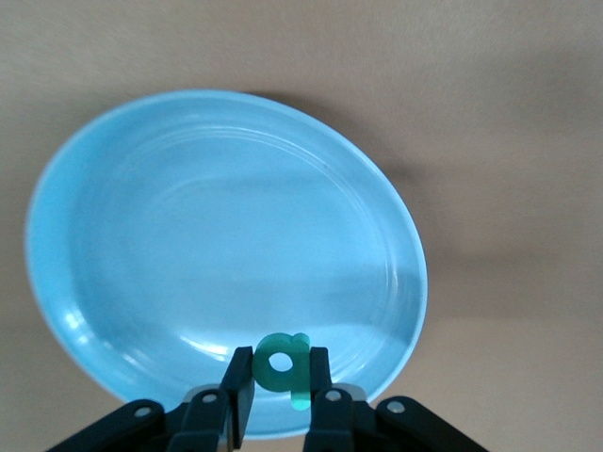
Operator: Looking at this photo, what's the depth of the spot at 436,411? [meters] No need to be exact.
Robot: 0.23 meters
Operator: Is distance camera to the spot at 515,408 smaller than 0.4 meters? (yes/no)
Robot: yes
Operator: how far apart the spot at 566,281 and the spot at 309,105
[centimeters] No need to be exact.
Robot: 16 centimeters
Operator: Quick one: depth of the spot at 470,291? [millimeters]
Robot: 196 millimeters
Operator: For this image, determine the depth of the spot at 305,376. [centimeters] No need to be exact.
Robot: 15 centimeters
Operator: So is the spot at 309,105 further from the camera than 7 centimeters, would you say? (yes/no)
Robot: yes
